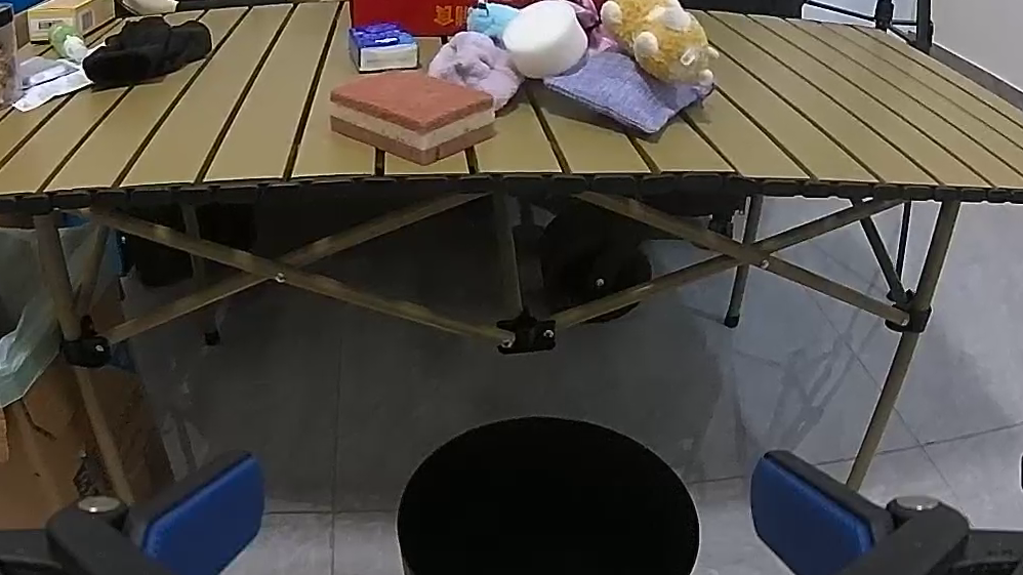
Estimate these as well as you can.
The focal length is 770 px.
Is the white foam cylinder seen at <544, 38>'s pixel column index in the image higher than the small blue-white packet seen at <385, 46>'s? Yes
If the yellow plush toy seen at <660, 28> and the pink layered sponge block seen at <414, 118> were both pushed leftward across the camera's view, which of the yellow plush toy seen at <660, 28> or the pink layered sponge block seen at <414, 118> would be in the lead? The pink layered sponge block
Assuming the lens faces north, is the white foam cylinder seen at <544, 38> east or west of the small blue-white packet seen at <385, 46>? East
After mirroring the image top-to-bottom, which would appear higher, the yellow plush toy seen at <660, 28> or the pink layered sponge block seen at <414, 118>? The pink layered sponge block
